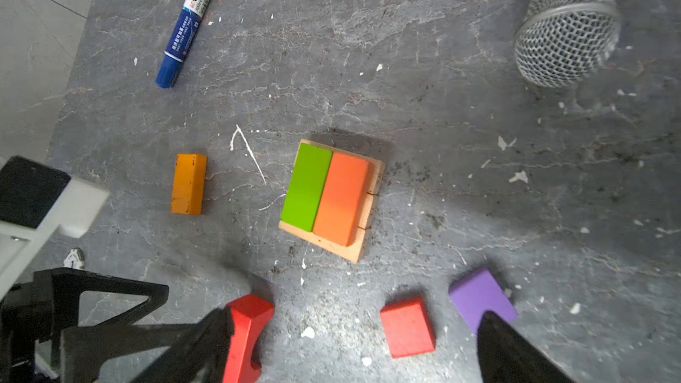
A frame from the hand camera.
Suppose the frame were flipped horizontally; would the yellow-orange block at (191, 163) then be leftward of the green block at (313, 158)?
No.
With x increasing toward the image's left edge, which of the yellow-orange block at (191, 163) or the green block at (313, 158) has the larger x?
The yellow-orange block.
